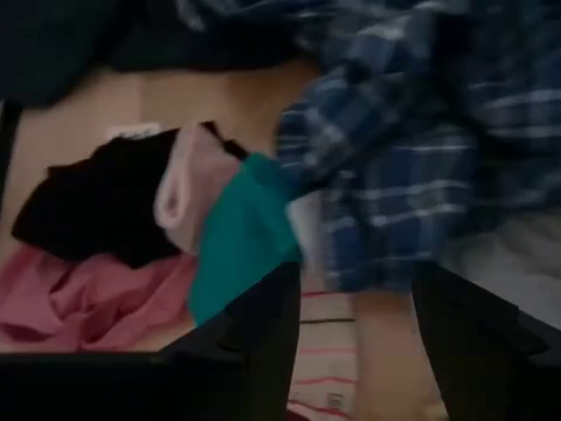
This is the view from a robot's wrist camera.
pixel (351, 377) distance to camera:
250 millimetres
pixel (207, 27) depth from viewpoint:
337 millimetres
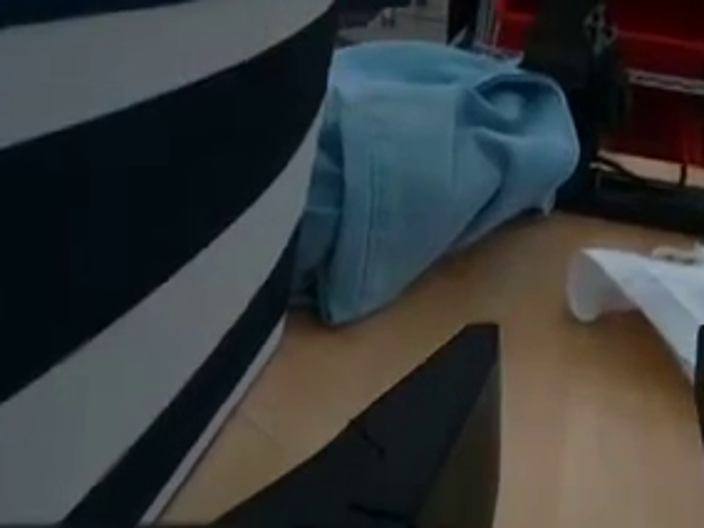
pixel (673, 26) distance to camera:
1836 millimetres
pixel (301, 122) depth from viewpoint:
334 millimetres
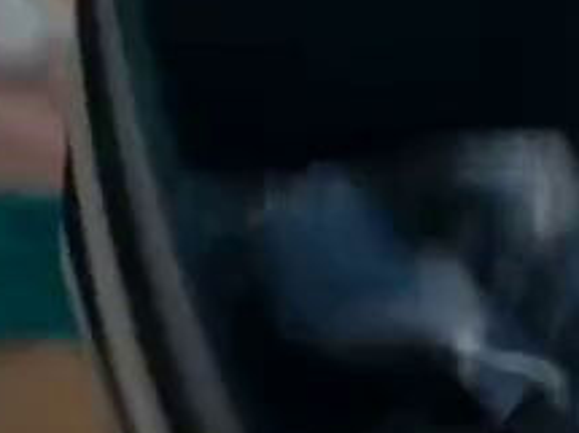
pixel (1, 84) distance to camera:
478 millimetres
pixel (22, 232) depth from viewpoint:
440 millimetres
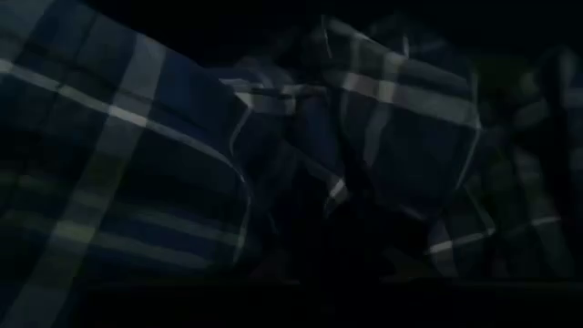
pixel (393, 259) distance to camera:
65 millimetres
